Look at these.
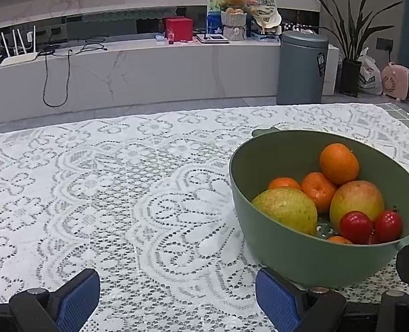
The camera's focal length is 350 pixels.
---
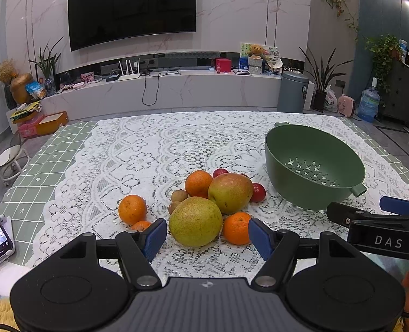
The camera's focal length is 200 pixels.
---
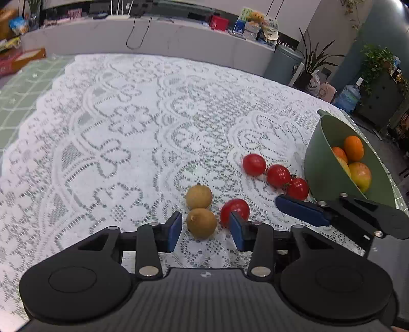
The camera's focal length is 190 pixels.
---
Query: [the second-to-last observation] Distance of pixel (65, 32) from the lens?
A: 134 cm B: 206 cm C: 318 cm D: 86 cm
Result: A
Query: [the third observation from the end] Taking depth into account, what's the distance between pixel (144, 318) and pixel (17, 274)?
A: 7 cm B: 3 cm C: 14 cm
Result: C
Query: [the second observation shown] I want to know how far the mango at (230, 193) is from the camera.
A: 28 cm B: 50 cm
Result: A
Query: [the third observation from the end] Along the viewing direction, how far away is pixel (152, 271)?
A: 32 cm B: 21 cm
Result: A
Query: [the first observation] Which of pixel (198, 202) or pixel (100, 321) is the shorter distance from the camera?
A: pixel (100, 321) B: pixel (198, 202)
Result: A
